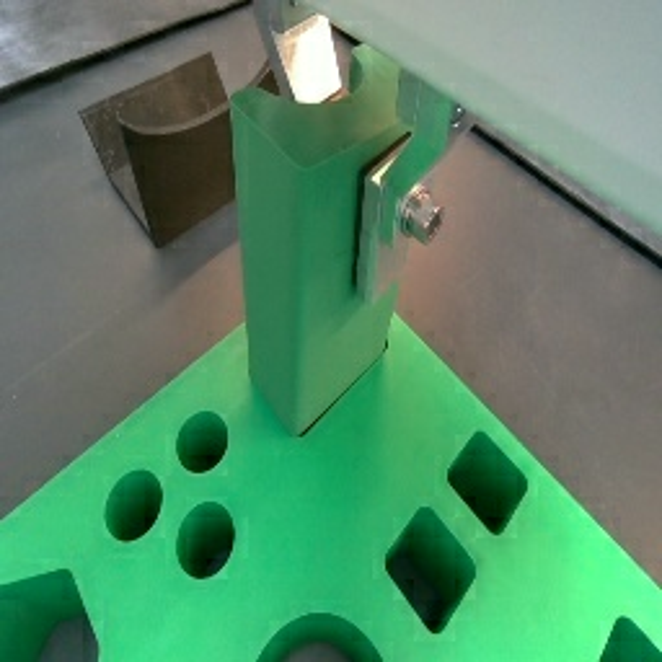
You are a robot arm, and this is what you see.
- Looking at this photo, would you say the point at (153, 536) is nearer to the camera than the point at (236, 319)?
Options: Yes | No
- Yes
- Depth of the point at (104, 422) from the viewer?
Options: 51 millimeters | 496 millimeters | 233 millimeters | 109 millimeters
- 233 millimeters
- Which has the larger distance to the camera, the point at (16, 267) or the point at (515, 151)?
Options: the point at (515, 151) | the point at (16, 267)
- the point at (515, 151)
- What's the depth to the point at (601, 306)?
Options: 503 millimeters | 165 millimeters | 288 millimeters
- 288 millimeters
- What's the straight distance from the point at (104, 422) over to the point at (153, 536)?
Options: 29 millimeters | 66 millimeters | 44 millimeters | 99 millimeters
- 99 millimeters
